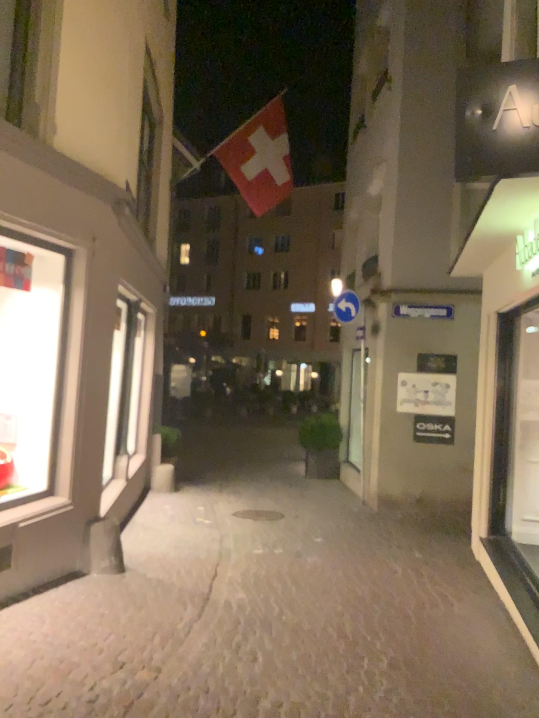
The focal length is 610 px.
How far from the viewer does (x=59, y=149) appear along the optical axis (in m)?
4.59

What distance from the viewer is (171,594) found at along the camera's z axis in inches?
188

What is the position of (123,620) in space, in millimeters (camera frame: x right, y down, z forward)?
(-1004, 1864, 4203)

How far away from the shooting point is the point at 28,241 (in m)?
4.38

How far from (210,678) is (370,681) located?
0.91 metres

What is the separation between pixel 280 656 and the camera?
376 centimetres

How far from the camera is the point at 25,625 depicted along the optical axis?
3.92 meters

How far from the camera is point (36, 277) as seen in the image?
4617 millimetres

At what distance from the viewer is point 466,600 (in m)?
4.83

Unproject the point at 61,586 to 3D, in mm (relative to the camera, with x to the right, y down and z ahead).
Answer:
(-1599, 1820, 4691)

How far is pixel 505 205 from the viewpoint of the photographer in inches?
149

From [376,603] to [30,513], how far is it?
272 centimetres

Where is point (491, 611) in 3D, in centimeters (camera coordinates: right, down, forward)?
(170, 198, 461)

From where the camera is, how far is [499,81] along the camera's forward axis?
192cm
